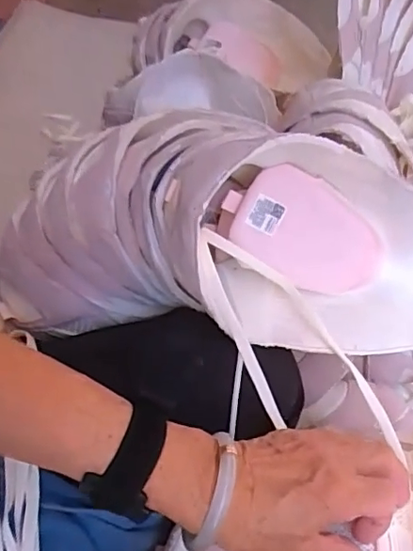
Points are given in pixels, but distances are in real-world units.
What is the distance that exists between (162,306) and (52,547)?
7.53 inches

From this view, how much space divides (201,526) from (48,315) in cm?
23.3

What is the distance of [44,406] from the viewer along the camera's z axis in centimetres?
27.8

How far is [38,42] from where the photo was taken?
41.45 inches

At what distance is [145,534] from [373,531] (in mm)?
158

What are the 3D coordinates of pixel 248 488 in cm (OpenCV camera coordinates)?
(2.4, 11.7, 29.6)

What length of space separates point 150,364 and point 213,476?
137mm

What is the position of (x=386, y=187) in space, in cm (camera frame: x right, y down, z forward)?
(12.8, -6.2, 38.0)

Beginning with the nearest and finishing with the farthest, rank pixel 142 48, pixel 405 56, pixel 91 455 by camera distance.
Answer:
pixel 91 455, pixel 405 56, pixel 142 48

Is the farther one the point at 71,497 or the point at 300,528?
the point at 71,497

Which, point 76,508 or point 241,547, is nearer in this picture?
point 241,547

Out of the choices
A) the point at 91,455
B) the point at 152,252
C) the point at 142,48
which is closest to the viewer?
the point at 91,455

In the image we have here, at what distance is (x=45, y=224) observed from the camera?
17.20 inches

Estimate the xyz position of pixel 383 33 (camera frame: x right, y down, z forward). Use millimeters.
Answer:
(177, -241, 538)

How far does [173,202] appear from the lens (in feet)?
1.23

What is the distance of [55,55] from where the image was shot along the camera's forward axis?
1.05m

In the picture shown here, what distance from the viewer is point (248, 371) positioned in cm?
37.7

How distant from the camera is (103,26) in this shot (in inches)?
40.46

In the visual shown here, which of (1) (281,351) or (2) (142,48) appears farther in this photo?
(2) (142,48)

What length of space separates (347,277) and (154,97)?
345mm

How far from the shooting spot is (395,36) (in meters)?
0.54

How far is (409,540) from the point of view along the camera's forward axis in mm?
333

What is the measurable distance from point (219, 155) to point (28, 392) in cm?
18.4
